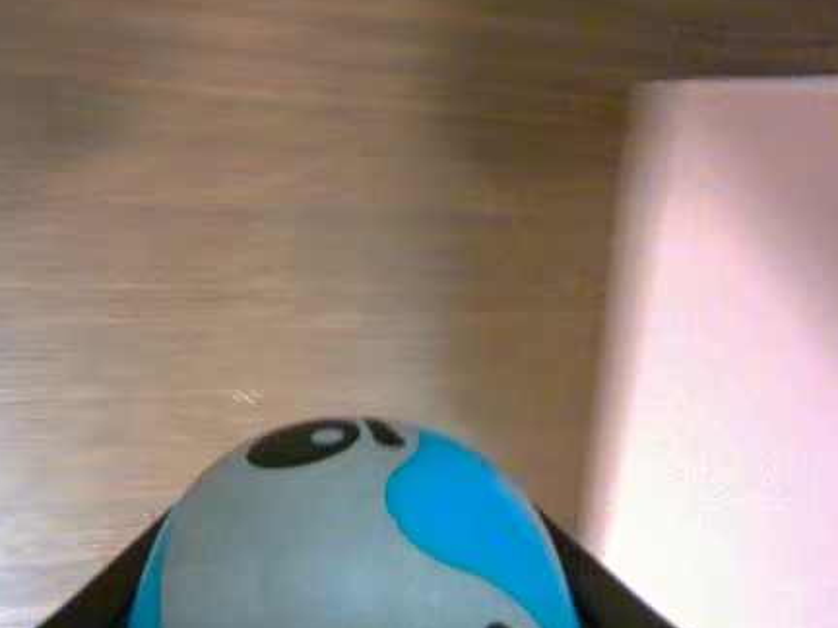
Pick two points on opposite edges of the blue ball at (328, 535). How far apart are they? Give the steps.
Physical size ≈ 4.5 cm
Opposite edges: (160, 535), (547, 535)
Size in the image = 547 - 160 = 387 px
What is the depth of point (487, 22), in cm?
13.9
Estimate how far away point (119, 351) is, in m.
0.154
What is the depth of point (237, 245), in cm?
14.9
